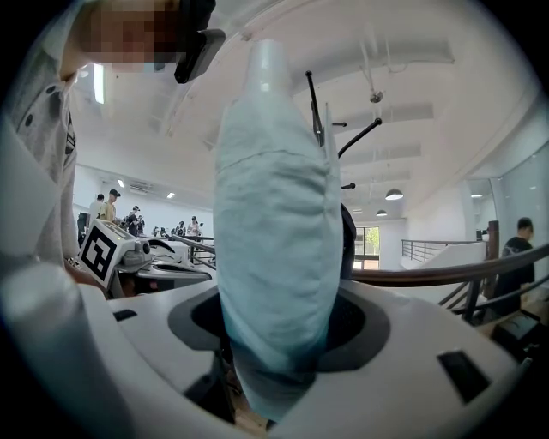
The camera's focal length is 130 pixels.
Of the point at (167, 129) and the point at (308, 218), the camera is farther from the point at (167, 129).
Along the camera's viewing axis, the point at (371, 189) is 4.47 metres out.
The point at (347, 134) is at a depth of 2.73 metres.
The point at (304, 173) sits 0.07 metres from the camera.
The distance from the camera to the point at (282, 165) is 0.07 metres.
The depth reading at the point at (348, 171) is 4.04 metres.
